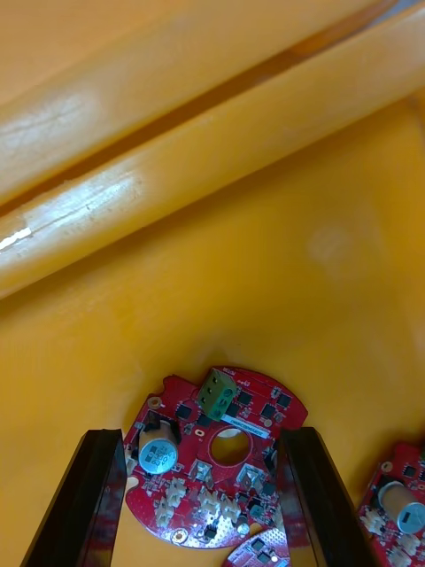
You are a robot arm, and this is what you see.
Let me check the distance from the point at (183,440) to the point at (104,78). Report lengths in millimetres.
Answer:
About 142 mm.
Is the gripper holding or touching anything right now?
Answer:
Its two dark jaws are on either side of a round red circuit board, but it's hard to tell whether they are actually gripping it.
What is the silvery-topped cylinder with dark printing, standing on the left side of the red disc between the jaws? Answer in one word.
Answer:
Capacitor
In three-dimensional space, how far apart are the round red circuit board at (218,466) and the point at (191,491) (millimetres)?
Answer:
About 17 mm.
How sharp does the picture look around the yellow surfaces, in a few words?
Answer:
A bit soft, with shiny highlights
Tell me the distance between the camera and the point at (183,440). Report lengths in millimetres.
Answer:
About 154 mm.
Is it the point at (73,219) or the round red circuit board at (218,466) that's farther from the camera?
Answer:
The round red circuit board at (218,466).
